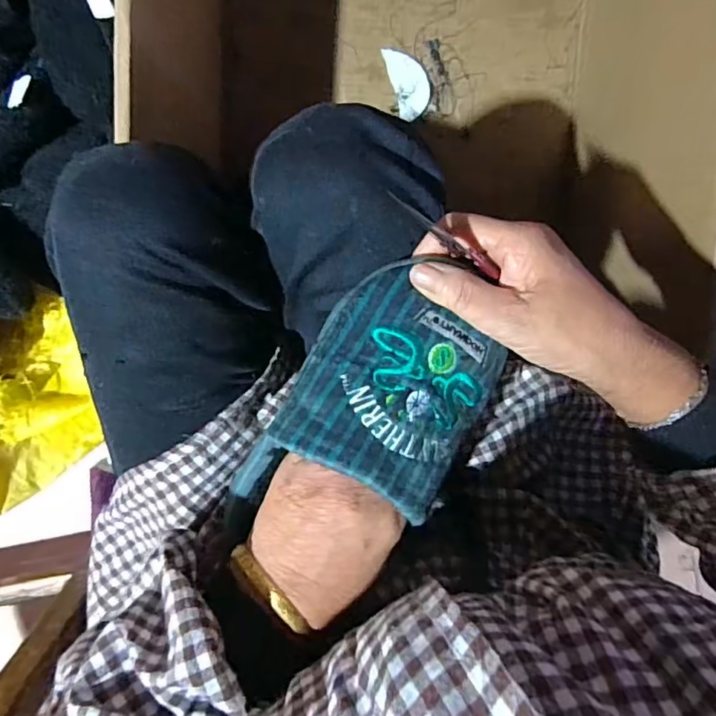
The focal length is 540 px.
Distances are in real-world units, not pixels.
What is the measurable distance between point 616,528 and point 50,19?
577 millimetres

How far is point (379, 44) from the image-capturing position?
0.656 meters

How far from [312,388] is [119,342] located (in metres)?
0.113

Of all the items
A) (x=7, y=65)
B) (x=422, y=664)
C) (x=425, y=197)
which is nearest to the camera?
(x=422, y=664)

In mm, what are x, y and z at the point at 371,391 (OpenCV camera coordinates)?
(7, 15, 266)

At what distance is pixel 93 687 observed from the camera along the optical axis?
0.257 metres

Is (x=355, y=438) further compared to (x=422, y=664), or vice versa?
(x=355, y=438)

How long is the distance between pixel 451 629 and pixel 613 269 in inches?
19.88

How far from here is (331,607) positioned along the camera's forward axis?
277 millimetres

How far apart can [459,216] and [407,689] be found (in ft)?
0.670

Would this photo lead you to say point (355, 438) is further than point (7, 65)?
No

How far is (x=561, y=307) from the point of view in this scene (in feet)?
0.842

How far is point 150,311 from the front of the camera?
0.290 m

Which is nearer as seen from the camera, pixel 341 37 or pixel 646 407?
pixel 646 407

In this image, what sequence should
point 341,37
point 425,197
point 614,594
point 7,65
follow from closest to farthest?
point 614,594, point 425,197, point 7,65, point 341,37

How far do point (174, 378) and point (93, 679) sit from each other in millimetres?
146

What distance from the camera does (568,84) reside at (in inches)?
26.85

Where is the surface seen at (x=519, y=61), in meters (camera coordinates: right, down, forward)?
(0.211, -0.389, 0.681)

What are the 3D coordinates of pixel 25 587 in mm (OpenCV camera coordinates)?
(-397, 272, 662)

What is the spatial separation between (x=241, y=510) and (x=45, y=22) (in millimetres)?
429

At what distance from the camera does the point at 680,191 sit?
18.88 inches

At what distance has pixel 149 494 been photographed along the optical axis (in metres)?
0.340

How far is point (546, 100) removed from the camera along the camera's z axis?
0.688m
